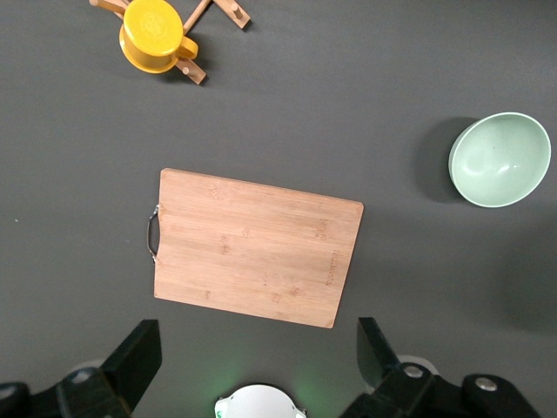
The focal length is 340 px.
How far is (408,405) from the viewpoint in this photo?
8.6 cm

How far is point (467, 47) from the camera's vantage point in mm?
480

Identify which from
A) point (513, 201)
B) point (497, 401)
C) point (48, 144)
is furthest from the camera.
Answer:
point (48, 144)

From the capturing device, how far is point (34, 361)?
26.79 inches

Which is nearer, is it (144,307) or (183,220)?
(183,220)

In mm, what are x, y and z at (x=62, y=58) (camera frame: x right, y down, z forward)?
(-332, -234, 507)

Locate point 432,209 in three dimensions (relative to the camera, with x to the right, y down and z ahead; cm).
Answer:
(24.8, -0.5, 55.2)

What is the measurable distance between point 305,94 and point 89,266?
1.594 ft

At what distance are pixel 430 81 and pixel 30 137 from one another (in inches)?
24.97

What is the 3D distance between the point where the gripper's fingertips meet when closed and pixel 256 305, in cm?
45.4

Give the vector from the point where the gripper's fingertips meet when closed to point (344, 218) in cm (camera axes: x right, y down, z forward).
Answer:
(11.3, -5.3, 38.4)

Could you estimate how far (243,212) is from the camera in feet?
1.814

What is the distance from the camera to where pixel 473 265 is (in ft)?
1.894

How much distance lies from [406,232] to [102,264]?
1.768 ft

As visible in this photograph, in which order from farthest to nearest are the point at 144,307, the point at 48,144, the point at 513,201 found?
the point at 144,307 → the point at 48,144 → the point at 513,201

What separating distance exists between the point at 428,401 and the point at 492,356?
676 mm

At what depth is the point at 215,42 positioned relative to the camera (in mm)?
492

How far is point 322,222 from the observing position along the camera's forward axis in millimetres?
552

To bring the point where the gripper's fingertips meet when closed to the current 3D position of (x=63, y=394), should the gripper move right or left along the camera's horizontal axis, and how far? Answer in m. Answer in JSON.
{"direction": "left", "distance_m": 0.053}

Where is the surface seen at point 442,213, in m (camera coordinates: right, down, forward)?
(0.266, 0.002, 0.553)

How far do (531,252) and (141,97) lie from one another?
2.252ft

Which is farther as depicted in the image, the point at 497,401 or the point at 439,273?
the point at 439,273

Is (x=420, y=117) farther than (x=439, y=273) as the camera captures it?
No

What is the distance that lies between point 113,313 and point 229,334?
22.4 cm

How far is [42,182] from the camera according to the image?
1.858 feet

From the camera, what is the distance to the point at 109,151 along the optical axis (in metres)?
0.546

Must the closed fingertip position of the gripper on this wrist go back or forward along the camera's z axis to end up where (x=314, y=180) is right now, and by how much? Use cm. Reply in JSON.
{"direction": "forward", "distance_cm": 38.2}
